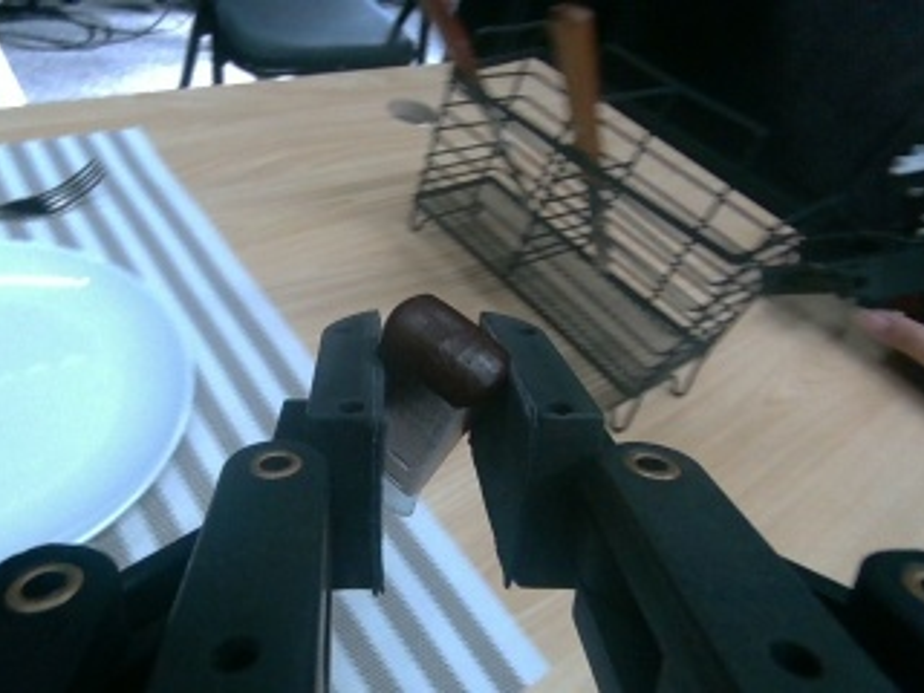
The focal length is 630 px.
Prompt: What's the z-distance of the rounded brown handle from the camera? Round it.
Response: Around 9 cm.

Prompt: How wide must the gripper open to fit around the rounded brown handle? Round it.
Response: Around 1 cm.

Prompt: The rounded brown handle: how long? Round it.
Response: Around 2 cm.

